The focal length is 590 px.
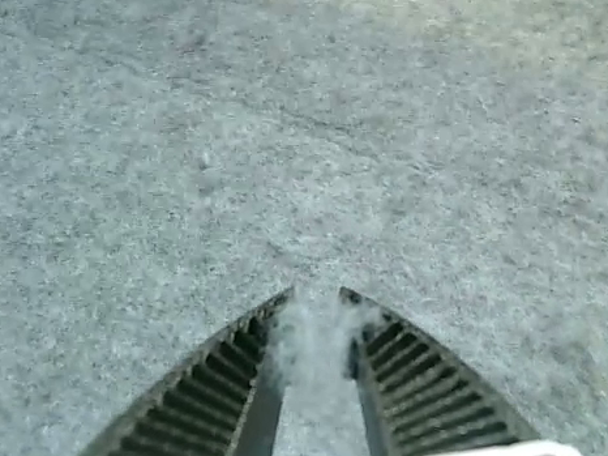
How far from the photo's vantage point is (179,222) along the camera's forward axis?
239mm

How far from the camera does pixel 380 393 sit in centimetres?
10.1

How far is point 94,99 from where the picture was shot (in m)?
0.279

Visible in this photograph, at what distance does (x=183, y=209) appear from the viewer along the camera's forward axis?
24.2 centimetres

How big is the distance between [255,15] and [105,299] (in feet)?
0.517

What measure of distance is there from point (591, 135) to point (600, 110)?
1.4cm

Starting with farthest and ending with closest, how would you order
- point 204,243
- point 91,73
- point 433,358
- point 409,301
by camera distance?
point 91,73 → point 204,243 → point 409,301 → point 433,358

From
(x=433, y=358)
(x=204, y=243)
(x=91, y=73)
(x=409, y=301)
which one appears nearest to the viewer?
(x=433, y=358)

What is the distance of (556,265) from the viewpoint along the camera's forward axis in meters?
0.208

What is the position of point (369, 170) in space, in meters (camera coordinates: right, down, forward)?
(0.027, -0.023, 0.239)

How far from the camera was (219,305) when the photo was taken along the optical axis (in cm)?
21.9

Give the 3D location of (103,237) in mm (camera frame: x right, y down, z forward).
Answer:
(-80, 4, 241)

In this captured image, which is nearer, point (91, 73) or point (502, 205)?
point (502, 205)

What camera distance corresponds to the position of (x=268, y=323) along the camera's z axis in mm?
122

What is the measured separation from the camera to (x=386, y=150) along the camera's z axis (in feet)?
0.796

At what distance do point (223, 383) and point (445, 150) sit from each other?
16.3 cm

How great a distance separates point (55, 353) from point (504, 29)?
23.3cm

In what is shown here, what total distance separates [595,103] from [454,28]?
7.3cm

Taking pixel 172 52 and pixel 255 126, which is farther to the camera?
pixel 172 52

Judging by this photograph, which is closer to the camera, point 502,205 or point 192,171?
point 502,205

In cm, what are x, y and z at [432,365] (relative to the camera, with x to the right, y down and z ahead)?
(2.3, 2.4, 10.4)

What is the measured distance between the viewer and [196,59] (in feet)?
0.933

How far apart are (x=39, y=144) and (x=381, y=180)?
155mm
